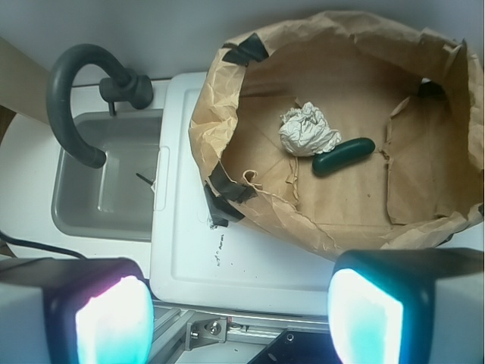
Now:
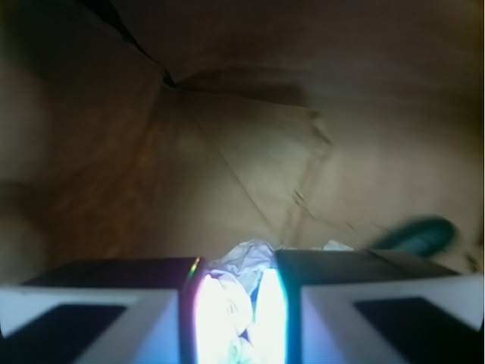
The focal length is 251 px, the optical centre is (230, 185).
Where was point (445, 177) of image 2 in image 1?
[338, 110]
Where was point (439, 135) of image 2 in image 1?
[331, 94]
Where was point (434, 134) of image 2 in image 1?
[328, 94]
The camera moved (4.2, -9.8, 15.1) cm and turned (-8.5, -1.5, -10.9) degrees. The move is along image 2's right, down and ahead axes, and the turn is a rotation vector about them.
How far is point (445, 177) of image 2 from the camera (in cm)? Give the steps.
Same point in image 1: (338, 110)
Lens distortion: too large to triangulate
Depth by eye ≈ 11.8 cm
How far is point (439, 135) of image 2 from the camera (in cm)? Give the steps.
Same point in image 1: (331, 94)
Lens distortion: too large to triangulate
Depth by eye ≈ 11.8 cm
